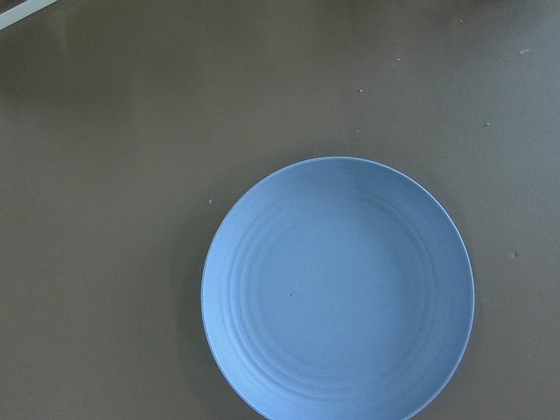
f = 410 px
Roughly how far is the plate located at (336, 288) from the surface at (437, 326) in the actual scene?
A) 3.6in
B) 7.7in
A)
Tell me how far into the scene the plate located at (336, 288) sits, measured from the camera.
A) 24.5in
B) 13.7in
C) 43.8in
D) 78.2in
B)
Range to the surface at (42, 193)?
A) 7.0in
B) 13.3in
C) 2.0in
D) 3.7in
B)
How far do you reckon the surface at (113, 315) is from the surface at (386, 120)?
A) 11.4in
B) 6.2in
A)
The surface at (437, 326): less than 5.8in from camera?
A) No
B) Yes
A)
